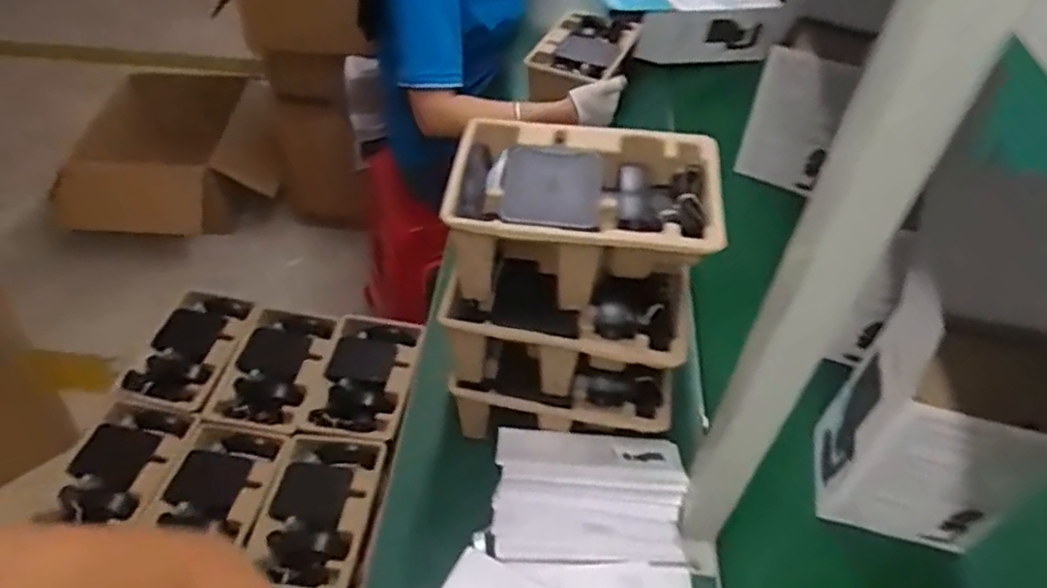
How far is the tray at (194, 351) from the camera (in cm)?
112.1
